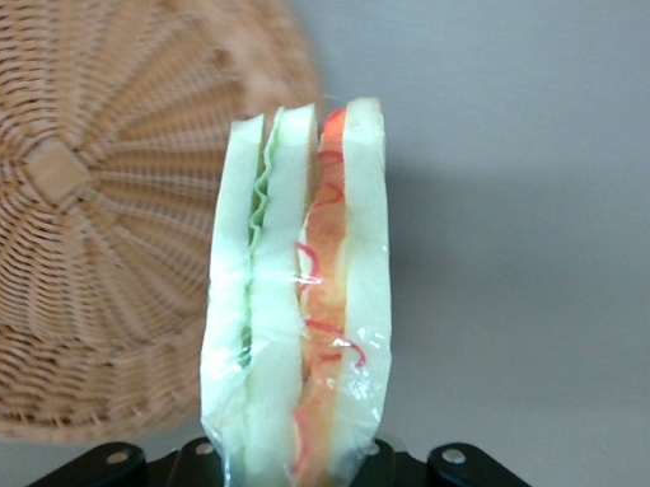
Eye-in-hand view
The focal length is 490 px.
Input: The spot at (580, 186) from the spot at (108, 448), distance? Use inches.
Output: Somewhere around 10.1 inches.
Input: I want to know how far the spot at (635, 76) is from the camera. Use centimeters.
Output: Roughly 25.1 centimeters.
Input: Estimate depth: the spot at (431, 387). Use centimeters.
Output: Maybe 30.9 centimeters.
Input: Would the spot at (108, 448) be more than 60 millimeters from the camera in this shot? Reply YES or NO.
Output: YES
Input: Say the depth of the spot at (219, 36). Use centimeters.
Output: Maybe 24.4 centimeters.
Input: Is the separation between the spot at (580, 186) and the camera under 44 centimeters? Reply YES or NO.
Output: YES
